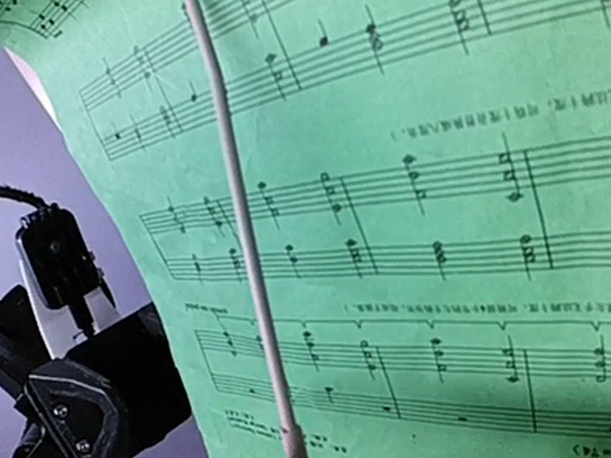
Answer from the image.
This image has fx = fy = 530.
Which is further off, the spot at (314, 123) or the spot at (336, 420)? spot at (336, 420)
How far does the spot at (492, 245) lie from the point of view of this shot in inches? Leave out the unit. 3.7
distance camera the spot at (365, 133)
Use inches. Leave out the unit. 3.8
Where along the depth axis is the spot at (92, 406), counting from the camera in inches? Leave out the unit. 8.9
